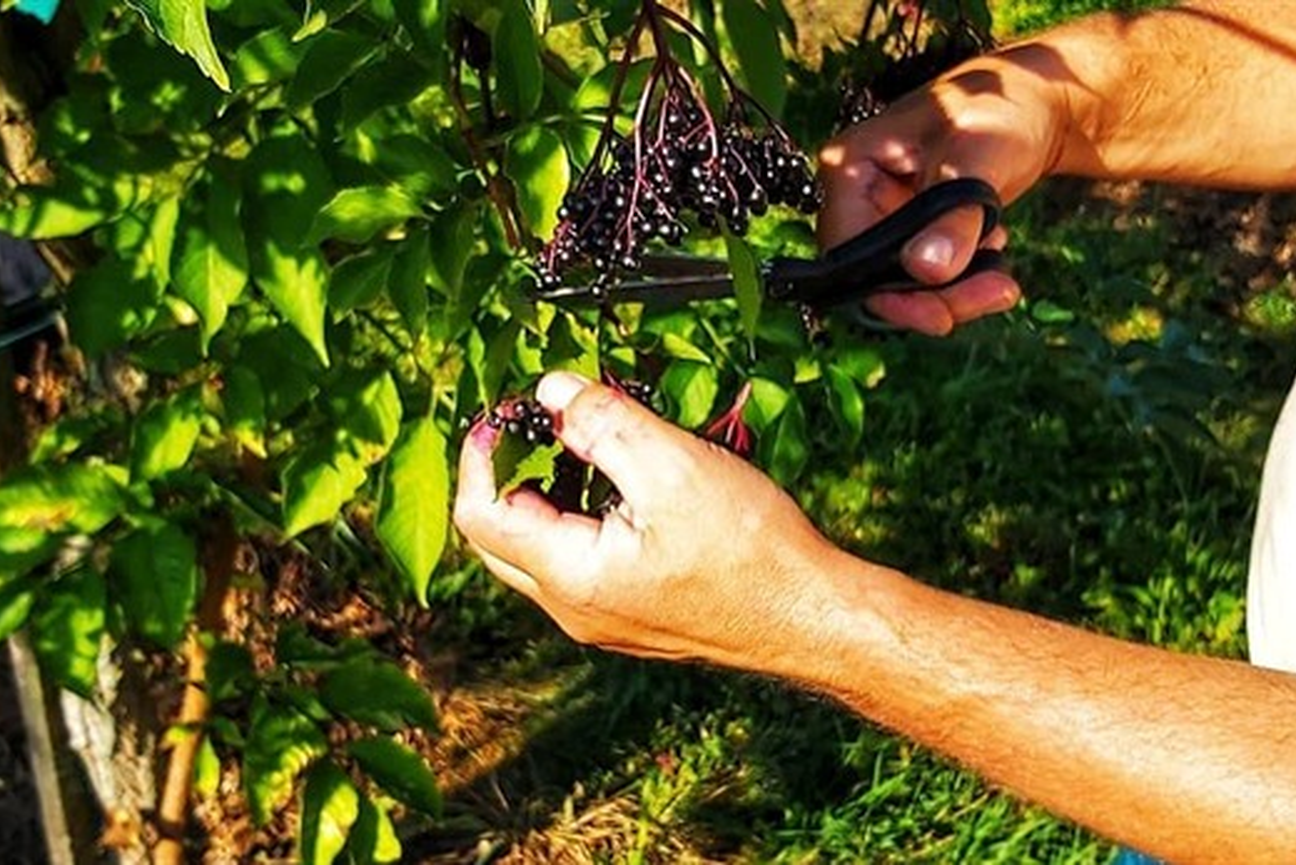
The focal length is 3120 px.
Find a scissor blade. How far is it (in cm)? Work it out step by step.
Location: (644, 292)
Edge pixels: (537, 297), (731, 287)
Apparent size = sqrt((731 - 537)^2 + (297 - 287)^2) = 194 px
Physical size: about 8.5 cm
Distance = focal length * physical size / apparent size = 3120 * 8.5 / 194 = 136.7 cm
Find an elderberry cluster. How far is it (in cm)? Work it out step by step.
Location: (674, 178)
Edge pixels: (537, 265), (781, 128)
Apparent size = sqrt((781 - 537)^2 + (265 - 128)^2) = 280 px
Physical size: about 10.8 cm
Distance = focal length * physical size / apparent size = 3120 * 10.8 / 280 = 120.3 cm
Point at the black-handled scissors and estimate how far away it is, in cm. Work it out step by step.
Location: (821, 272)
Edge pixels: (537, 297), (995, 223)
Apparent size = sqrt((995 - 537)^2 + (297 - 223)^2) = 464 px
Physical size: about 20.6 cm
Distance = focal length * physical size / apparent size = 3120 * 20.6 / 464 = 138.5 cm
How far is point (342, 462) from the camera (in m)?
1.572
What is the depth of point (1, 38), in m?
1.576
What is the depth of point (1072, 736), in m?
1.221
